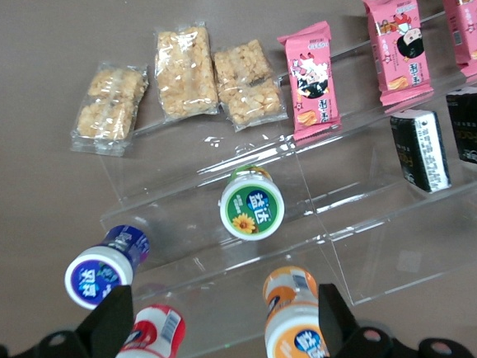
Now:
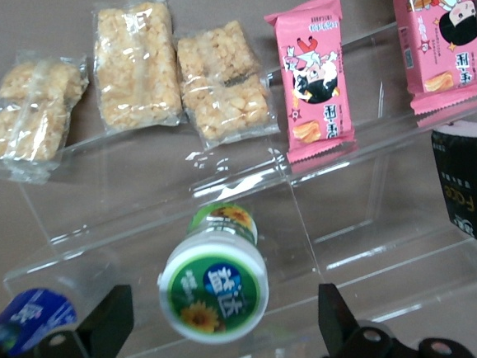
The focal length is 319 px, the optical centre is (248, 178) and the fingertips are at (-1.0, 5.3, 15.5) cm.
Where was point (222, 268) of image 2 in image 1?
[257, 193]
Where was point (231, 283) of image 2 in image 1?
[262, 202]
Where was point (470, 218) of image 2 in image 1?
[411, 171]
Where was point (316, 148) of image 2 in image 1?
[313, 129]
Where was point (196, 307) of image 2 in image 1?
[242, 217]
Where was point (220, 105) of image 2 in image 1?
[246, 100]
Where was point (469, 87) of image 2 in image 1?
[420, 86]
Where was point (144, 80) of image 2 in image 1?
[192, 82]
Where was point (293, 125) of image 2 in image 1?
[297, 113]
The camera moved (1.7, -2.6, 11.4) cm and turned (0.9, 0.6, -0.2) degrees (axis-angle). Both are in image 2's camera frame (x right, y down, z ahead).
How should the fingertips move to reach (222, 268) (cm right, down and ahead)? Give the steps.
In image 1: (257, 193)
Lens distortion: small
Without the rotation = (257, 193) rotated by (-0.9, -0.6, 0.2) degrees = (254, 198)
Shift in y = 198 - 268 = -70 px
Pixels from centre = 198 - 178 = 20 px
Depth = (focal length * move down - pixels from centre * move ahead) / shift = (319 * (-2.6) - 20 * 11.4) / (-70) = (-829.4 - 228) / (-70) = -1057.4 / (-70) = 15.1 cm
Right of the camera = (x - centre x) * depth / focal length = (222 - 248) * 15.1 / 319 = -1.2 cm
Down from the camera = (y - centre y) * depth / focal length = (268 - 178) * 15.1 / 319 = 4.3 cm
From the fingertips = (right, down, depth) - fingertips = (-1.2, 4.3, 15.1) - (-1.0, 5.3, 15.5) = (-0.2, -1.0, -0.4) cm
If I closed now, would that point be between the fingertips? maybe
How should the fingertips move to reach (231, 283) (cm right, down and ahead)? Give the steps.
In image 1: (262, 202)
Lens distortion: small
Without the rotation = (262, 202) rotated by (-0.9, -0.6, 0.2) degrees = (259, 207)
Shift in y = 207 - 283 = -76 px
Pixels from centre = 207 - 178 = 29 px
Depth = (focal length * move down - pixels from centre * move ahead) / shift = (319 * (-2.6) - 29 * 11.4) / (-76) = (-829.4 - 330.6) / (-76) = -1160 / (-76) = 15.3 cm
Right of the camera = (x - centre x) * depth / focal length = (231 - 248) * 15.3 / 319 = -0.8 cm
Down from the camera = (y - centre y) * depth / focal length = (283 - 178) * 15.3 / 319 = 5.0 cm
From the fingertips = (right, down, depth) - fingertips = (-0.8, 5.0, 15.3) - (-1.0, 5.3, 15.5) = (0.2, -0.3, -0.2) cm
If I closed now, would that point be between the fingertips? yes
